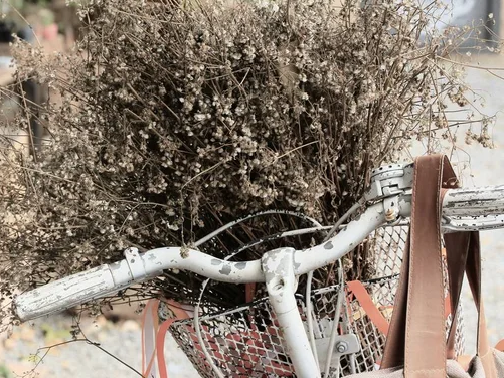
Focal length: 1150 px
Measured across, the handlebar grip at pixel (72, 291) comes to 2.9 centimetres.
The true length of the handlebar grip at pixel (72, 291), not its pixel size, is 12.1 centimetres.
